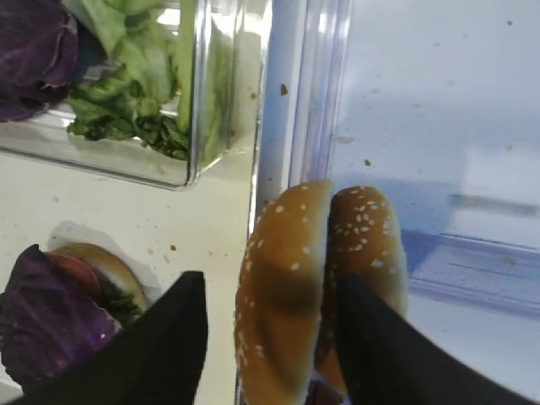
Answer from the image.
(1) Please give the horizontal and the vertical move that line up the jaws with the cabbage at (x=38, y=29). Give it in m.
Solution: Move the gripper 0.120 m to the left and 0.072 m up.
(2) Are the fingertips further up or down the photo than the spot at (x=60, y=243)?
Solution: In the photo, the fingertips appear further down.
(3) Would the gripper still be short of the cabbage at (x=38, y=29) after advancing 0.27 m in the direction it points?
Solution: No
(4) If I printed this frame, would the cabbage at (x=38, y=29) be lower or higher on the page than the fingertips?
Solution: In the frame, the cabbage at (x=38, y=29) appears higher than the fingertips.
